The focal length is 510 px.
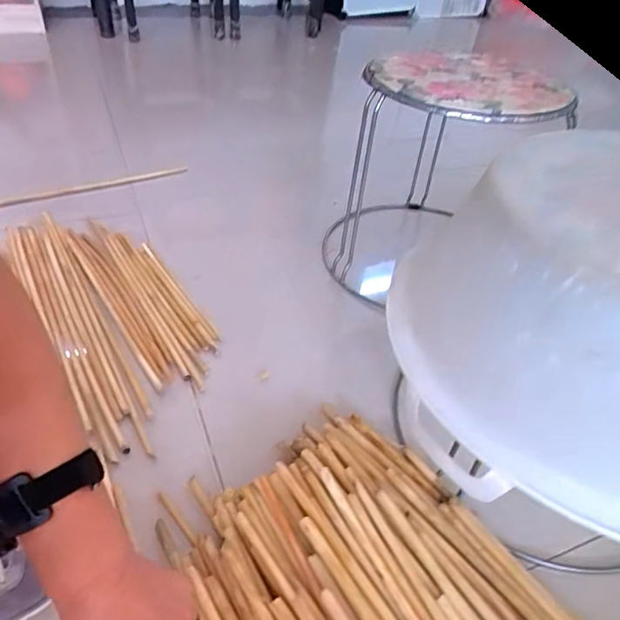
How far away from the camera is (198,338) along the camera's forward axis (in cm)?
73.7

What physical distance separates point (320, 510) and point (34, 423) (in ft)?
0.876

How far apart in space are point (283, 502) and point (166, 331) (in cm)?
33.6

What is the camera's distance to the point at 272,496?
508 mm

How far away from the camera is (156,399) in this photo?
0.648 m

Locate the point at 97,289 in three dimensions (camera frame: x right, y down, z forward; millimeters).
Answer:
(-328, -32, 794)

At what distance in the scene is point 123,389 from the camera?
0.647 meters

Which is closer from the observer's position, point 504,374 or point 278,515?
point 504,374

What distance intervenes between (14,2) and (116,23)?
35.4 centimetres

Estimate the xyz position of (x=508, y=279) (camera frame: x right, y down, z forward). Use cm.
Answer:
(16.1, -2.5, 41.5)

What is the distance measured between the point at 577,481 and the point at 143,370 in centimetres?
51.6

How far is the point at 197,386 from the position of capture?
66.7 cm

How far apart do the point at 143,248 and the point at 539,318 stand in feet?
2.190

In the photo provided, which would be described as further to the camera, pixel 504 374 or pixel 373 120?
pixel 373 120

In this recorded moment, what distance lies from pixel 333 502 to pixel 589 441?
234 millimetres

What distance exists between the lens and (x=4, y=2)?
5.812ft

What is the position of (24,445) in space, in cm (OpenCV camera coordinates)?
(-18.0, 8.6, 32.4)

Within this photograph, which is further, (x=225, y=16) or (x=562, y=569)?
(x=225, y=16)

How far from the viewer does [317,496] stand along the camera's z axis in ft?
1.627

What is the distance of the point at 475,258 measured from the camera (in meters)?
0.457

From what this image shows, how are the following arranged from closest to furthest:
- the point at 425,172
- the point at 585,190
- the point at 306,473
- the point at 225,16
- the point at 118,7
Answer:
the point at 585,190
the point at 306,473
the point at 425,172
the point at 118,7
the point at 225,16

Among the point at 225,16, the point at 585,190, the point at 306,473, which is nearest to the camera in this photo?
the point at 585,190

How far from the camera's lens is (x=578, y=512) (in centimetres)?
38.1
